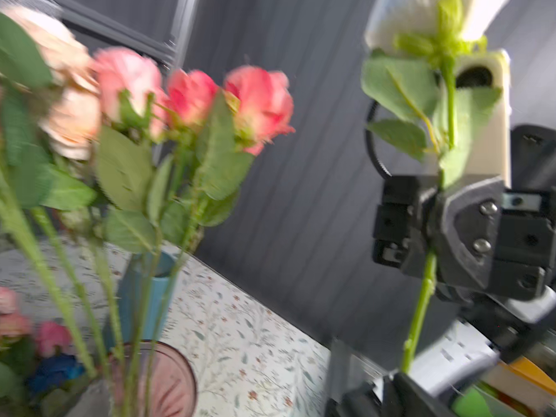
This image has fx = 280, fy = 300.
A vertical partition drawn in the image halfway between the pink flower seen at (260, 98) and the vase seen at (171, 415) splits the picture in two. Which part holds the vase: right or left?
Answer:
Left
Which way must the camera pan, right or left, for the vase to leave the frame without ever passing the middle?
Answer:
Right
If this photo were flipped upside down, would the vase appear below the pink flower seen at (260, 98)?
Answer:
No
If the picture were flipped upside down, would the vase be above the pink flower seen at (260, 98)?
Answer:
Yes
